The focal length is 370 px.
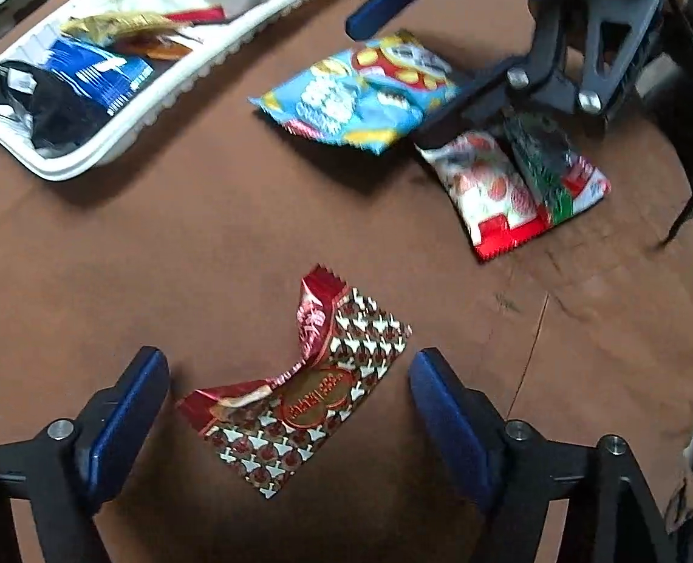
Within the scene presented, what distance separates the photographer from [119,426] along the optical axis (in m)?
0.078

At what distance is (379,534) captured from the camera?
0.414ft

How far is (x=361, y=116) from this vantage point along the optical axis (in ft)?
0.550

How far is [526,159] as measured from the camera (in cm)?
18.7

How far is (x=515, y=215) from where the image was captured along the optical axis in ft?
0.583

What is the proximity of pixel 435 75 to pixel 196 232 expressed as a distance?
153mm

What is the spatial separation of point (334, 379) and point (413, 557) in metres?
0.086

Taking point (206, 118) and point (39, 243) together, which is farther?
point (206, 118)

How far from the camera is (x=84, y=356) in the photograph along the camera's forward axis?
0.455 ft

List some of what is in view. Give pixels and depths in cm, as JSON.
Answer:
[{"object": "panda bag", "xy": [361, 93], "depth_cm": 17.5}, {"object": "red-and-gold patterned candy wrapper", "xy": [300, 387], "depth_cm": 13.3}, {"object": "round brown worktop", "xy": [70, 254], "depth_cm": 15.5}]

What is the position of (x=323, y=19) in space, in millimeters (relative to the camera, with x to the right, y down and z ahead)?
(-11, -202, 241)

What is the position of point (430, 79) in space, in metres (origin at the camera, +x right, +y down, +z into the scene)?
(0.049, -0.107, 0.181)

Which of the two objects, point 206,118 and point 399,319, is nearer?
point 399,319

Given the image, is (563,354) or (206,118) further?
(206,118)

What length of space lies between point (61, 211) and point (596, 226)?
1.027 feet

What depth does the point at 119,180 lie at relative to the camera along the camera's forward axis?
17.3 cm

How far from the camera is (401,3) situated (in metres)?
0.169

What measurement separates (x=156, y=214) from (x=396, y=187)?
122 millimetres
